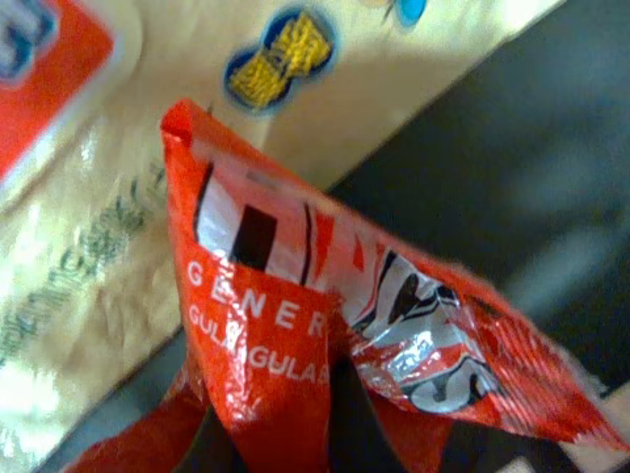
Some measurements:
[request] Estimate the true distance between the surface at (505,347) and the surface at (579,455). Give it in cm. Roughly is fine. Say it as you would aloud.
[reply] Four centimetres
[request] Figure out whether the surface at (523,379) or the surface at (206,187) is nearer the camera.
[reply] The surface at (206,187)
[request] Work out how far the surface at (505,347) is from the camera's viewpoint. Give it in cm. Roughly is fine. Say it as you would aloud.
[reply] Nine centimetres
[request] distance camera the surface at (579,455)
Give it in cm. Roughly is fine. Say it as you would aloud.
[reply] Ten centimetres
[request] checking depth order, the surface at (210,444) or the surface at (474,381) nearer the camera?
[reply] The surface at (210,444)
